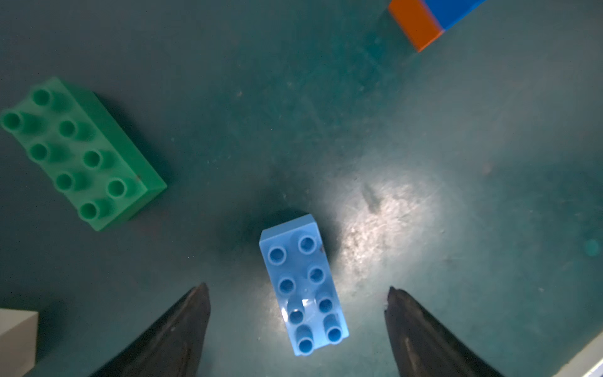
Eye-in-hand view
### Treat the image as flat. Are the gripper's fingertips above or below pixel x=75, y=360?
above

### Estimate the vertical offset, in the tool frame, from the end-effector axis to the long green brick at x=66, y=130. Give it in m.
up: 0.065

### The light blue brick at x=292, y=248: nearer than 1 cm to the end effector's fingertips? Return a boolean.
false

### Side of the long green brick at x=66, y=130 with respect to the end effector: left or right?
left

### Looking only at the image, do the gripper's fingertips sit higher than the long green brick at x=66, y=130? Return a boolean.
false

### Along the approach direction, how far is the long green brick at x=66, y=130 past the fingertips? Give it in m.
0.034

